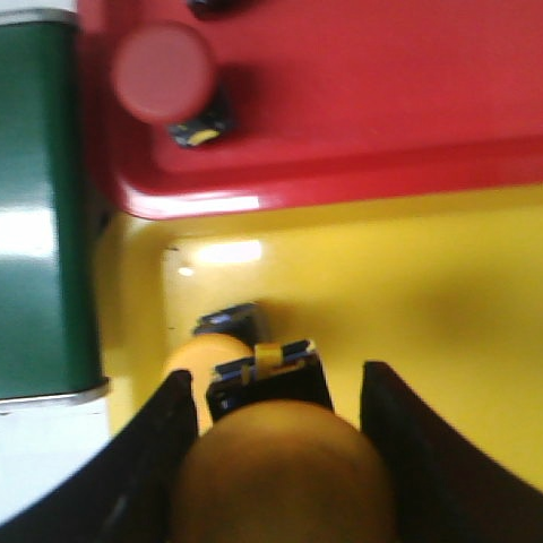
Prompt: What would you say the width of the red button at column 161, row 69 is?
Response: 4.0 cm

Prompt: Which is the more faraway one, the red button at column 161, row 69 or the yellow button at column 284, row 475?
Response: the red button

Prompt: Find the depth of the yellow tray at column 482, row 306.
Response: 28.1 cm

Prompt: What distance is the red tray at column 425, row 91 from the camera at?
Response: 27.0 cm

